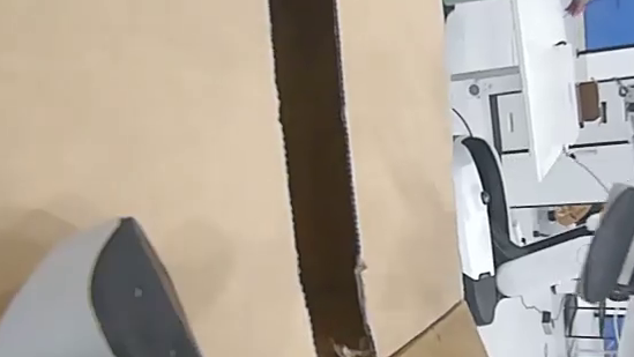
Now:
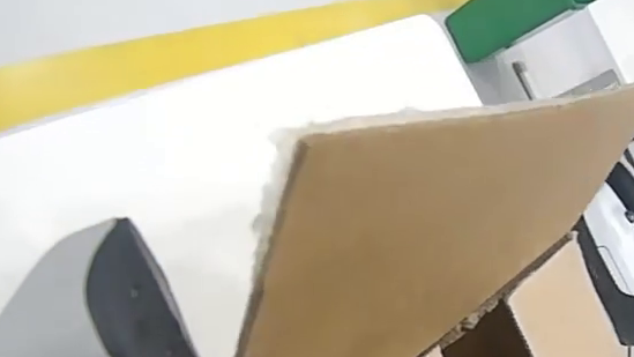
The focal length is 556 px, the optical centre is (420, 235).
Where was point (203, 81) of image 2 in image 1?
out of view
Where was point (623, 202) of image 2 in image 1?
[482, 182]
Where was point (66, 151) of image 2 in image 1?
out of view
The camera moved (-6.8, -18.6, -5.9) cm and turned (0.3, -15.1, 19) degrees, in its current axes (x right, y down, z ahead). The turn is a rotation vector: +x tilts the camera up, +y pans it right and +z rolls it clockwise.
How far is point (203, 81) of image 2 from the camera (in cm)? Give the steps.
Match in image 1: out of view, so can't triangulate
Depth ≈ 38.1 cm
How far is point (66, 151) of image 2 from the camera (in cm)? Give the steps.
Match in image 1: out of view, so can't triangulate
Depth ≈ 29.6 cm
